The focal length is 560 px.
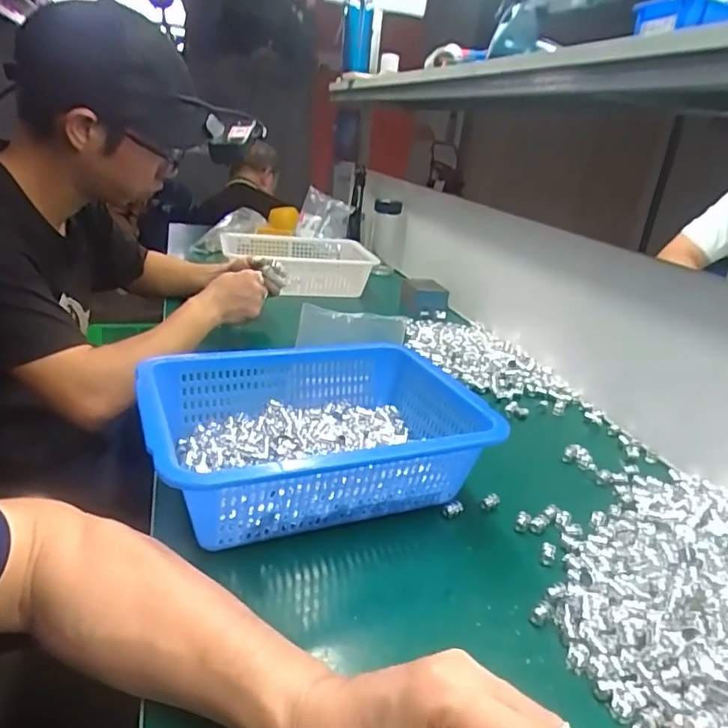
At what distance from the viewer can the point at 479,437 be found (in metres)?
0.470

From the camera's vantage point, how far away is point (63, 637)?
1.070 feet

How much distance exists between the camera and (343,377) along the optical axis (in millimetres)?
658

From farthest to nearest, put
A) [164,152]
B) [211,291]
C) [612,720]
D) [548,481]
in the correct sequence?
[211,291] > [164,152] > [548,481] > [612,720]

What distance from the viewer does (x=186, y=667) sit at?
301 mm

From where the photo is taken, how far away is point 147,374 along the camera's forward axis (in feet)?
1.706

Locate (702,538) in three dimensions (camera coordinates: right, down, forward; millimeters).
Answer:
(291, 149, 481)

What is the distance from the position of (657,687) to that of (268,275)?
0.770 meters

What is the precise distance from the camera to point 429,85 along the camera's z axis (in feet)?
3.311

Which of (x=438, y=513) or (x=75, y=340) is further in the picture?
(x=75, y=340)

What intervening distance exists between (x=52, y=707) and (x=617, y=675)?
0.891 m

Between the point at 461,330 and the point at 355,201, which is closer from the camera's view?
the point at 461,330

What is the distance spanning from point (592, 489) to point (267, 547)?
1.141ft

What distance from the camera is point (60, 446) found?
870mm

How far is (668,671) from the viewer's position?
1.199 feet

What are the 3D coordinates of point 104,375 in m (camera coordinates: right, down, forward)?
(-0.303, 0.014, 0.654)

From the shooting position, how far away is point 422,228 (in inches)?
52.37

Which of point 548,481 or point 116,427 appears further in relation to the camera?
point 116,427

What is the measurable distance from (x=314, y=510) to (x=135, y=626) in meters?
0.175

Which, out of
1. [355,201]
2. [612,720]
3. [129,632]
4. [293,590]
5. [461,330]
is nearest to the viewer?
[129,632]

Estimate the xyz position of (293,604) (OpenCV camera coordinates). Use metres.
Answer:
(-0.056, 0.194, 0.451)

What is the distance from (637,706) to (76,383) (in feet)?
1.980

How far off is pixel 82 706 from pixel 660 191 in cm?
217.9
